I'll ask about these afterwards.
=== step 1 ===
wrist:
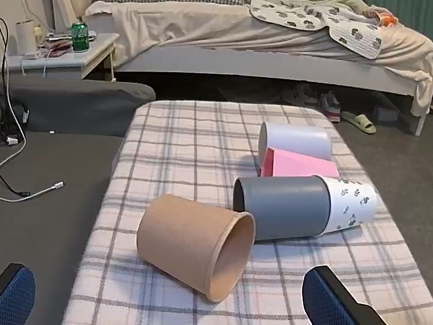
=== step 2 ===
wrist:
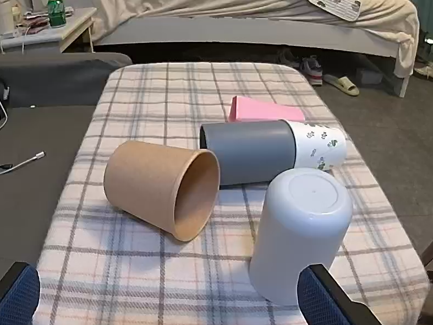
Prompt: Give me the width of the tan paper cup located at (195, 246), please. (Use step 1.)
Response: Just about 7.5 centimetres.

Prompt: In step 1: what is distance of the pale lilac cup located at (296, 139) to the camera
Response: 45.3 centimetres, roughly.

